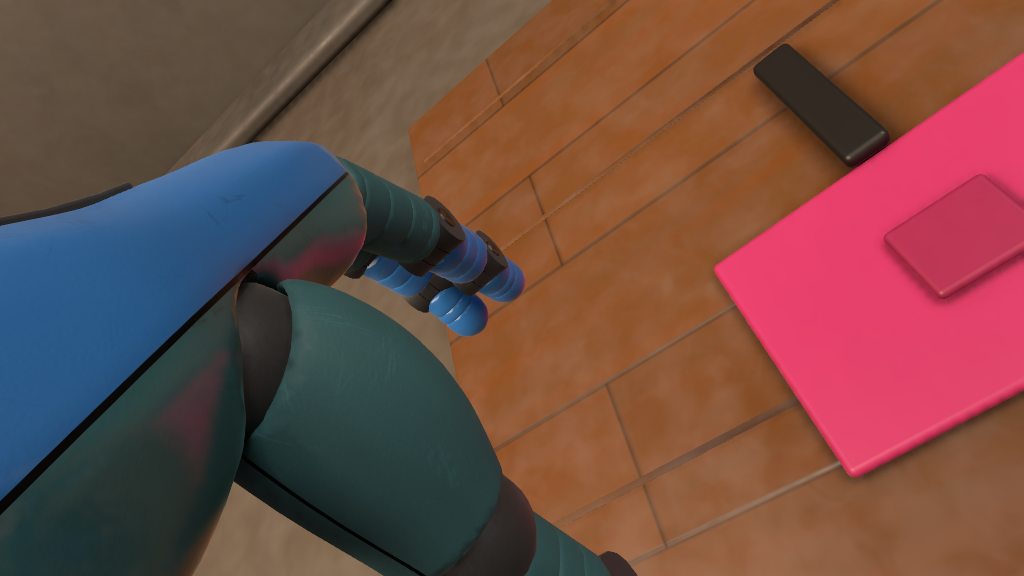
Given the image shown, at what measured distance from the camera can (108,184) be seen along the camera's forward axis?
5.617ft

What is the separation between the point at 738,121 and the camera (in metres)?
0.587

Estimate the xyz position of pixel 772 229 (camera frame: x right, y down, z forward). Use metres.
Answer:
(0.200, -0.045, 0.508)

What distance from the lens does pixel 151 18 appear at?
1.437 meters

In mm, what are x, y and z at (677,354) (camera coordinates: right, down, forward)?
(132, 53, 527)

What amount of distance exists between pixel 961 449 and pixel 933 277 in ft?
0.343

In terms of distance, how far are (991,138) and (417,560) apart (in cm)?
49.5

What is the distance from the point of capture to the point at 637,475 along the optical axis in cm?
50.5

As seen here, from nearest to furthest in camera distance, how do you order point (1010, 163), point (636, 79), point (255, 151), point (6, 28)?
point (255, 151) < point (1010, 163) < point (636, 79) < point (6, 28)

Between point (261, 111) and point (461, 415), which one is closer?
point (461, 415)

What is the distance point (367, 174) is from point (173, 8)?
1.575m

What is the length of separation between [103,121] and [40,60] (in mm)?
176

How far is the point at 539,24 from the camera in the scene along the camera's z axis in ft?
2.807

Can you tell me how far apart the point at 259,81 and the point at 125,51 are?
30.0cm

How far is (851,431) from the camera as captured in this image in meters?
0.414

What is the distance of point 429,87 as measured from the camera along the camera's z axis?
3.564 feet

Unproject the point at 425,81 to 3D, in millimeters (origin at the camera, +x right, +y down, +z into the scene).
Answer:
(-144, -345, 1104)

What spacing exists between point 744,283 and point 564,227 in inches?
8.44

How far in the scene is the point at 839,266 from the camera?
463 millimetres

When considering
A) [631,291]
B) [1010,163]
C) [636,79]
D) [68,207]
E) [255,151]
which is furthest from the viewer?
[636,79]

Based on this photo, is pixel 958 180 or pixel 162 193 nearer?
pixel 162 193

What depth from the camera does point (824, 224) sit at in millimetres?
483

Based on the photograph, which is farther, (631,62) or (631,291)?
(631,62)
